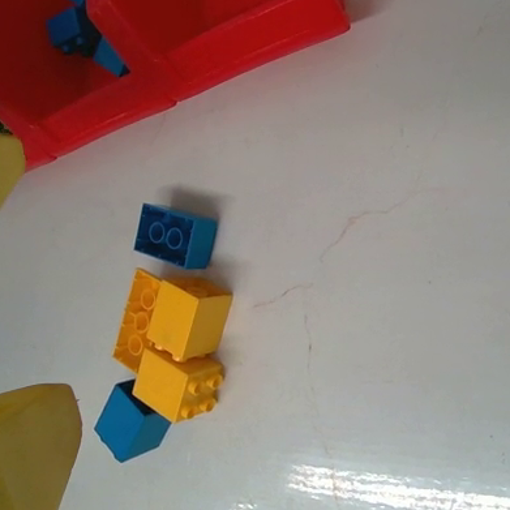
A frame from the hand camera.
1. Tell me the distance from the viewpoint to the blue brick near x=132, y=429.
Close to 314 mm.
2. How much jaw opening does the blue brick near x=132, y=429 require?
Around 42 mm, I'd say.
